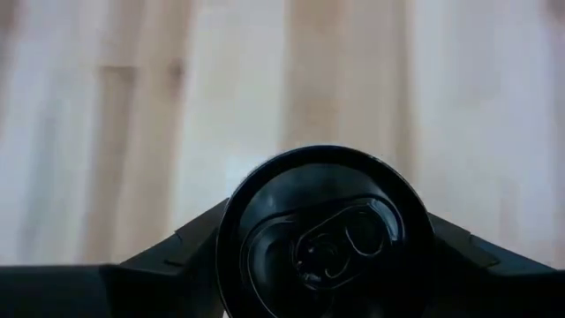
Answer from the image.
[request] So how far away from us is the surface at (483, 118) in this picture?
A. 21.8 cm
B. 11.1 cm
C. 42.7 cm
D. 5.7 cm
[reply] A. 21.8 cm
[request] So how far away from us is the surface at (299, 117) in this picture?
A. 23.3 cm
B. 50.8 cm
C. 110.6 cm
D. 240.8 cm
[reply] A. 23.3 cm
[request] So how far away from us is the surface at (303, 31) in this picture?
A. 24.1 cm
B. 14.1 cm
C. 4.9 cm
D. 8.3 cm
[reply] A. 24.1 cm
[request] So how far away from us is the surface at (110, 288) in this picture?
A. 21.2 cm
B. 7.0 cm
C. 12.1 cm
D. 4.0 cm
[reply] D. 4.0 cm
